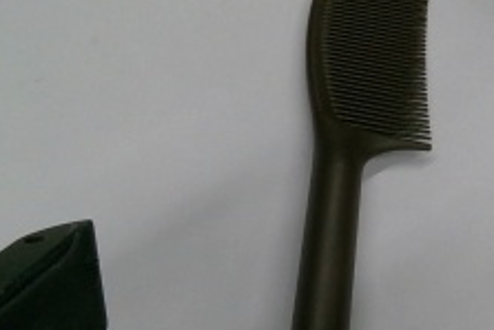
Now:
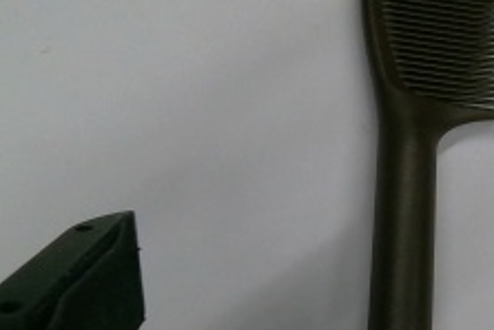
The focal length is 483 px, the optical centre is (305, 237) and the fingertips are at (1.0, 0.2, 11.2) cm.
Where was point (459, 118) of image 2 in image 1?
[382, 146]
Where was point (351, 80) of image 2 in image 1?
[295, 115]
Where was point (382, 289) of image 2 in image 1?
[305, 281]
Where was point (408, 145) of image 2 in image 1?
[337, 163]
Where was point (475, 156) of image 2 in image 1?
[398, 182]
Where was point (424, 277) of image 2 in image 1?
[343, 274]
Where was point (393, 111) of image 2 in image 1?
[326, 137]
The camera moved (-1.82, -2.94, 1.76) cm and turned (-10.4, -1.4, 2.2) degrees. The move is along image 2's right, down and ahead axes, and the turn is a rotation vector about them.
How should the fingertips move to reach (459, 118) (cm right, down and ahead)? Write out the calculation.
In image 1: (382, 146)
Lens distortion: small
With the camera's turn undone = (382, 146) rotated by (10.4, 1.4, -2.2) degrees = (393, 47)
Shift in y = 47 − 118 = -71 px
Pixels from centre = 47 − 237 = -190 px
Depth = (focal length × move down − pixels from centre × move ahead) ÷ shift = (483 × (-2.94) − (-190) × 1.76) ÷ (-71) = (-1420.02 − (-334.4)) ÷ (-71) = -1085.62 ÷ (-71) = 15.3 cm
Right of the camera = (x − centre x) × depth ÷ focal length = (459 − 305) × 15.3 ÷ 483 = 4.9 cm
Down from the camera = (y − centre y) × depth ÷ focal length = (118 − 237) × 15.3 ÷ 483 = -3.8 cm
From the fingertips = (right, down, depth) − fingertips = (4.9, -3.8, 15.3) − (1.0, 0.2, 11.2) = (3.9, -4.0, 4.1) cm
If I closed now, would that point be between the fingertips? no
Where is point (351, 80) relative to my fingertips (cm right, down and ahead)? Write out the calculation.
In image 1: (295, 115)
Lens distortion: small
With the camera's turn undone = (295, 115) rotated by (10.4, 1.4, -2.2) degrees = (300, 16)
Shift in y = 16 − 80 = -64 px
Pixels from centre = 16 − 237 = -221 px
Depth = (focal length × move down − pixels from centre × move ahead) ÷ shift = (483 × (-2.94) − (-221) × 1.76) ÷ (-64) = (-1420.02 − (-388.96)) ÷ (-64) = -1031.06 ÷ (-64) = 16.1 cm
Right of the camera = (x − centre x) × depth ÷ focal length = (351 − 305) × 16.1 ÷ 483 = 1.5 cm
Down from the camera = (y − centre y) × depth ÷ focal length = (80 − 237) × 16.1 ÷ 483 = -5.2 cm
From the fingertips = (right, down, depth) − fingertips = (1.5, -5.2, 16.1) − (1.0, 0.2, 11.2) = (0.5, -5.4, 4.9) cm
If I closed now, would that point be between the fingertips? no
